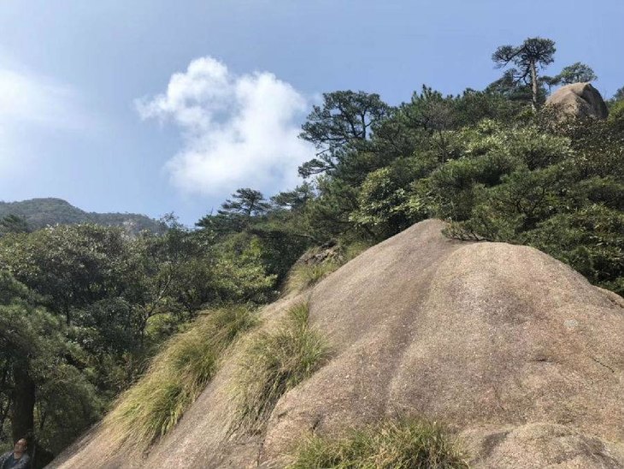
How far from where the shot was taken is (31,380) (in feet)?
43.0

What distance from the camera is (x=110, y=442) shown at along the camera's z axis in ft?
24.7

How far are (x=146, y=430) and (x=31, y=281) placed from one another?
1046 cm

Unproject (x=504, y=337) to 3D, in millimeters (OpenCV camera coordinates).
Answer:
(2171, 1160, 5305)

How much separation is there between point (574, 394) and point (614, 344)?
874 millimetres

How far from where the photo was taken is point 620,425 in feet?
14.0

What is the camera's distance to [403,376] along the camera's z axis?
5320mm

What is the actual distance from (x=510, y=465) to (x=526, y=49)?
41.1 metres

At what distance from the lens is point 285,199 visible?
154ft

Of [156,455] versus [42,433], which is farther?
[42,433]

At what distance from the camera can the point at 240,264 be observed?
2892cm

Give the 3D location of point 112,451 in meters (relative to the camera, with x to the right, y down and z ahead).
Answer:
(-3.08, 3.34, 7.26)

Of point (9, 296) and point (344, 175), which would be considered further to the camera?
point (344, 175)

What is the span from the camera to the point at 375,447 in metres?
4.31

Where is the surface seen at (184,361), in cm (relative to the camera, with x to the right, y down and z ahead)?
(-219, 217, 806)

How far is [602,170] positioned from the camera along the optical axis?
41.0 feet

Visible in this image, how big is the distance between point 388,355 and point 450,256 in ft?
7.05

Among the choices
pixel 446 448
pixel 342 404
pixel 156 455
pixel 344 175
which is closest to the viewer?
pixel 446 448

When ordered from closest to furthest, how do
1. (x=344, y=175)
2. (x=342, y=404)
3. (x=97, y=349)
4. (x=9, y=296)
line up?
(x=342, y=404) → (x=9, y=296) → (x=97, y=349) → (x=344, y=175)

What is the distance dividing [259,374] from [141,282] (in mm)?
13271

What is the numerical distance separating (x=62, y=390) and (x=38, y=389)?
107 centimetres

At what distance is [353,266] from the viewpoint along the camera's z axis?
9.83 m

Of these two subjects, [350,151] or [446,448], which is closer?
[446,448]
